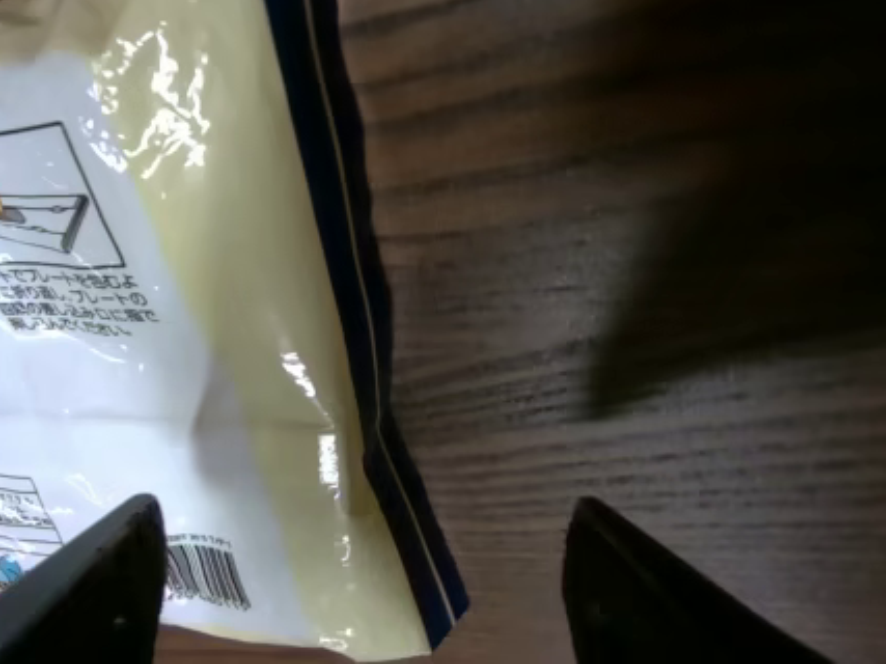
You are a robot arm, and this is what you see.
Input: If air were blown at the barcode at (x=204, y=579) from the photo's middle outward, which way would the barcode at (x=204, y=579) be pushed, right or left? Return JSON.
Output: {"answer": "left"}
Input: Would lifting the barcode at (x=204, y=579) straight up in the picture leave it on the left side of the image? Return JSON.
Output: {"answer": "yes"}
